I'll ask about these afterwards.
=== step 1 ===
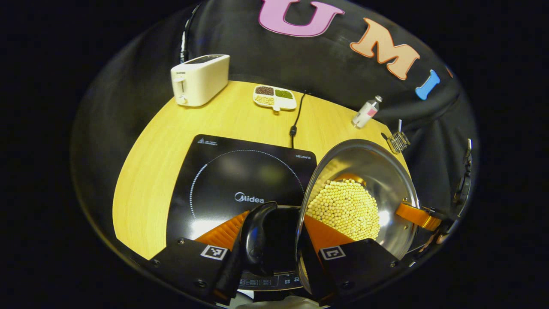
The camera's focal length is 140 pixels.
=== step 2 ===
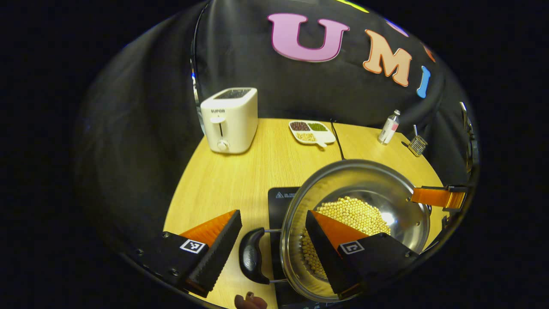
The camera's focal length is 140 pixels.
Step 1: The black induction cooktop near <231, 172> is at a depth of 0.23 metres.
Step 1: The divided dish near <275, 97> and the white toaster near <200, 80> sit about 0.28 metres from each other.
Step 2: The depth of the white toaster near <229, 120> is 0.30 metres.
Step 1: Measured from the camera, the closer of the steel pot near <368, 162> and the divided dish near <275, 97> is the steel pot.
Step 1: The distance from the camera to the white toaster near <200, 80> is 0.28 metres.
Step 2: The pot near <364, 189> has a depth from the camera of 0.21 metres.
